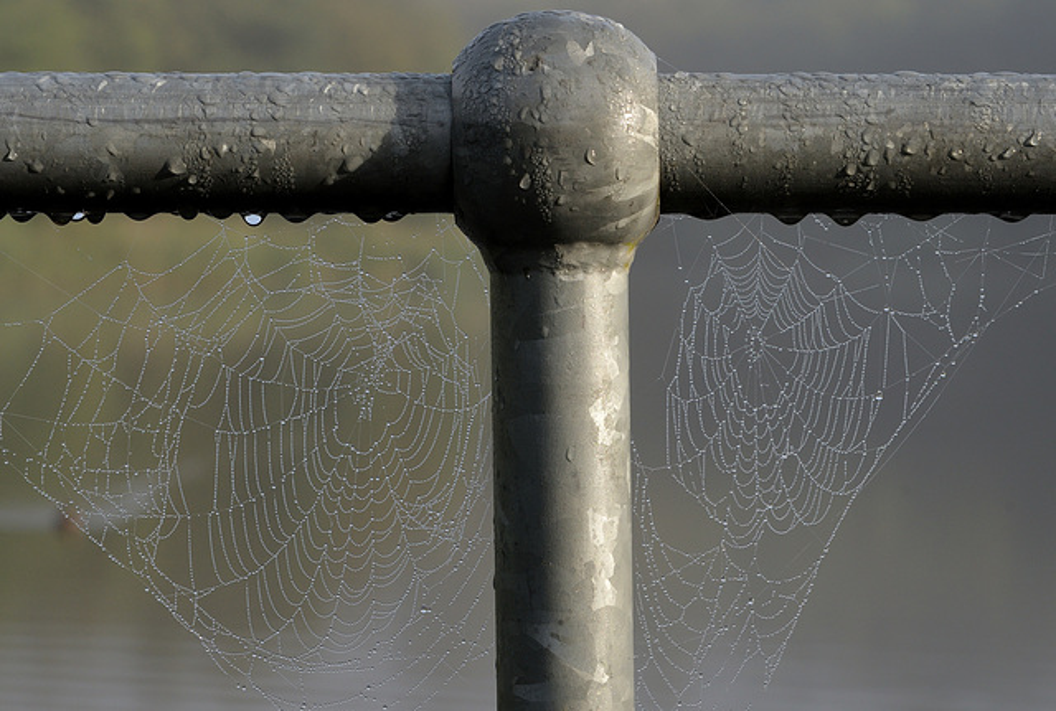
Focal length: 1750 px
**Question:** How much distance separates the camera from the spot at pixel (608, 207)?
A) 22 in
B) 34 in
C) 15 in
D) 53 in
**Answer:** A

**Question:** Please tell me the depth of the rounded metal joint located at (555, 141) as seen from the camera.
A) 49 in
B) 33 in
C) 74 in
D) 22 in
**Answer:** D

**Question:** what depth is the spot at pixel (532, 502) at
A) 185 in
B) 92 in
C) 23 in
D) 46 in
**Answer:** C

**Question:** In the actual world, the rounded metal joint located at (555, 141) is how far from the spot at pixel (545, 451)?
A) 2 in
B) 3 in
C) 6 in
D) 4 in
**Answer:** D

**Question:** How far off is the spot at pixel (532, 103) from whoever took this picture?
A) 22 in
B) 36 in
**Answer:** A

